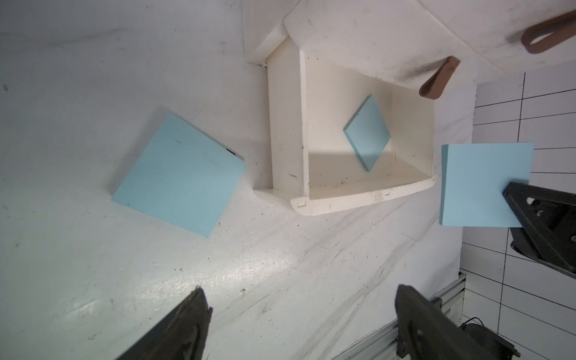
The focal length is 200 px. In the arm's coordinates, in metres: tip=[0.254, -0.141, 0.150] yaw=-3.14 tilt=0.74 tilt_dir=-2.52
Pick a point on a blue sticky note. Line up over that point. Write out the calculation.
Blue sticky note: pixel (178, 185)
Spot straight below the gripper: (217, 227)
Gap right in the image ≈ -0.033 m
Gap up in the image ≈ 0.042 m
Image right, in the arm's axes = (cos(yaw), sin(yaw)) = (cos(-3.14), sin(-3.14)) = (-1.000, -0.002)
Image up, in the arm's axes = (-sin(yaw), cos(yaw)) = (0.002, -1.000)
Move = gap right · image right + gap up · image up = -0.033 · (-1.000, -0.002) + 0.042 · (0.002, -1.000) = (0.033, -0.042) m
Goal = tip + move = (0.254, -0.141) + (0.033, -0.042) = (0.287, -0.183) m
Length of the move = √(0.033² + (-0.042)²) = 0.053 m
Lined up to begin with (within 0.02 m)? 0.053 ≥ 0.02, so no
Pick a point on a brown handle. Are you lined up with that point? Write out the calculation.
Brown handle: pixel (433, 88)
Spot straight below the gripper: (217, 227)
Gap right in the image ≈ 0.156 m
Gap up in the image ≈ 0.123 m
Image right, in the arm's axes = (cos(yaw), sin(yaw)) = (cos(-3.14), sin(-3.14)) = (-1.000, -0.002)
Image up, in the arm's axes = (-sin(yaw), cos(yaw)) = (0.002, -1.000)
Move = gap right · image right + gap up · image up = 0.156 · (-1.000, -0.002) + 0.123 · (0.002, -1.000) = (-0.156, -0.123) m
Goal = tip + move = (0.254, -0.141) + (-0.156, -0.123) = (0.098, -0.264) m
Length of the move = √((-0.156)² + (-0.123)²) = 0.199 m
Lined up (within 0.02 m)? 0.199 ≥ 0.02, so no
